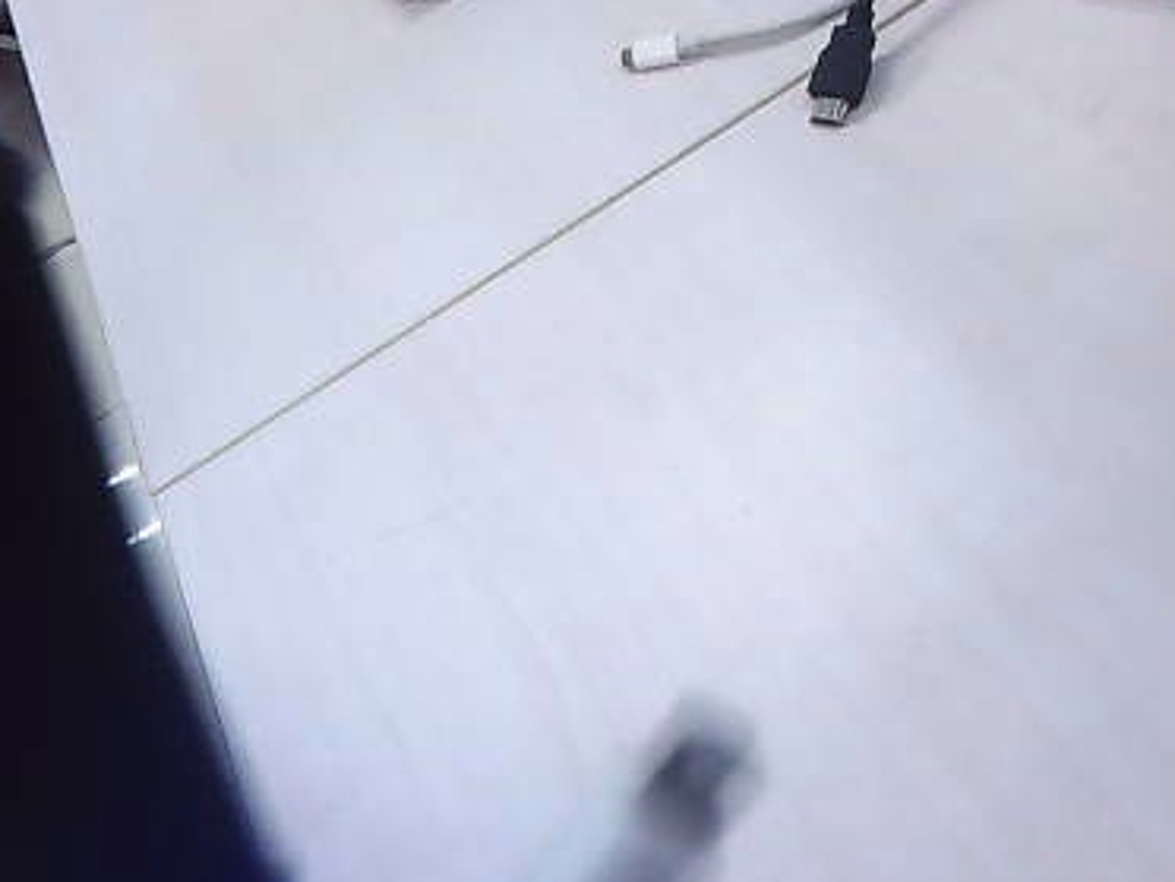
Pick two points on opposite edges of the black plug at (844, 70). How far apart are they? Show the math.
Actual size ≈ 4.5 cm
Endpoints: (818, 124), (870, 19)
Size in the image = √((870 − 818)² + (124 − 19)²) = 117 px
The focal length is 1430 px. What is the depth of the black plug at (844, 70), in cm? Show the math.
Distance from the camera = focal length × actual size / size in the image = 1430 × 4.5 / 117 = 55.0 cm
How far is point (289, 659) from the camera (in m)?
0.488
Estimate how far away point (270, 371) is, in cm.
58.1
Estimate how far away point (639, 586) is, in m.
0.454
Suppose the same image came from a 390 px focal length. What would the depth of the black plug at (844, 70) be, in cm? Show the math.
Distance from the camera = focal length × actual size / size in the image = 390 × 4.5 / 117 = 15.0 cm
